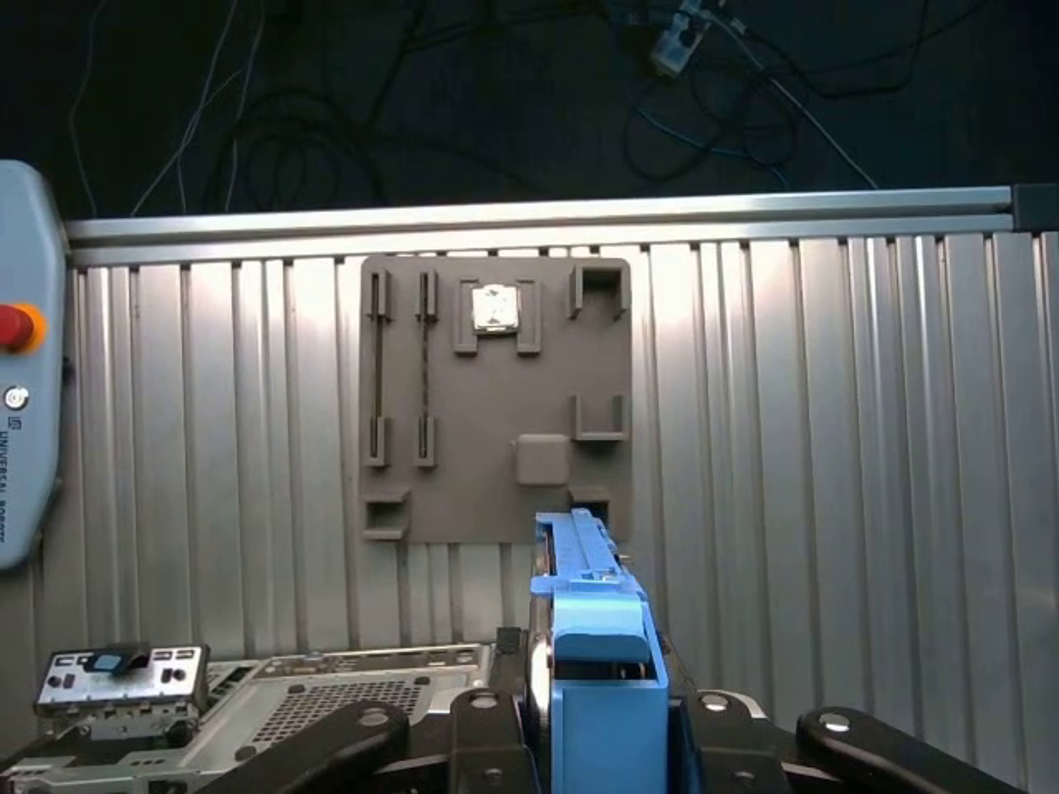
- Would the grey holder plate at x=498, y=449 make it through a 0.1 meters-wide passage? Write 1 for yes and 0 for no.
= 0
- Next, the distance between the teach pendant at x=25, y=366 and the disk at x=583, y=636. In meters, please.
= 0.517
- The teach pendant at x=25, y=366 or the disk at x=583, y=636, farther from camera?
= teach pendant
